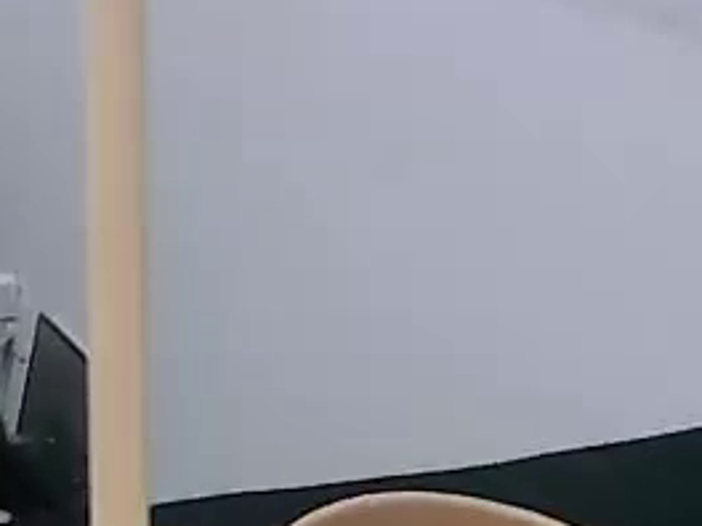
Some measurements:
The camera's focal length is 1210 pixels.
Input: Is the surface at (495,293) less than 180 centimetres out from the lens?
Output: yes
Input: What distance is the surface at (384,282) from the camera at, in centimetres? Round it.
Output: I'd estimate 87 centimetres.
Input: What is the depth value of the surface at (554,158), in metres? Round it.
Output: It's roughly 0.76 metres from the lens.
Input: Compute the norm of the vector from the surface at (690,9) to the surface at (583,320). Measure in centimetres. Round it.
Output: About 18 centimetres.
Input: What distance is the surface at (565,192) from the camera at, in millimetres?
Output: Maybe 756 millimetres.
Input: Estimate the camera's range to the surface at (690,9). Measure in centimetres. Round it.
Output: That's 69 centimetres.
